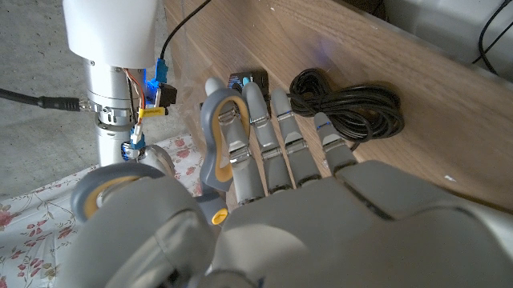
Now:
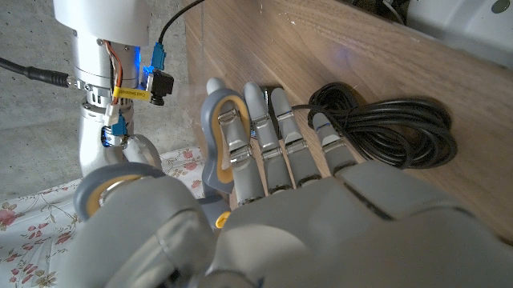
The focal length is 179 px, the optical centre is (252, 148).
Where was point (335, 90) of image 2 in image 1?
[311, 75]
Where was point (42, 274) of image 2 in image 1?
[50, 267]
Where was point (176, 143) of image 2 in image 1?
[167, 132]
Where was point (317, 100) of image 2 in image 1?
[297, 86]
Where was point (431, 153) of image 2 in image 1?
[386, 127]
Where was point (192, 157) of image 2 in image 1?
[184, 144]
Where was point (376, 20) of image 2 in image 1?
[343, 9]
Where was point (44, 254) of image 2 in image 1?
[48, 248]
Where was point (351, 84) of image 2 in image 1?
[325, 68]
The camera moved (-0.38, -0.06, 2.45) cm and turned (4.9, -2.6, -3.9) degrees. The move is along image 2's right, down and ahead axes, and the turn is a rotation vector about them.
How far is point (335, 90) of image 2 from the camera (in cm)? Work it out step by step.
Same point in image 1: (311, 75)
Lens distortion: small, but non-square pixels can throw off triangulation
Depth by eye ~ 19.8 cm
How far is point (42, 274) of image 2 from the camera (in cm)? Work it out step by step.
Same point in image 1: (50, 267)
Lens distortion: small, but non-square pixels can throw off triangulation
Depth by eye ~ 57.4 cm
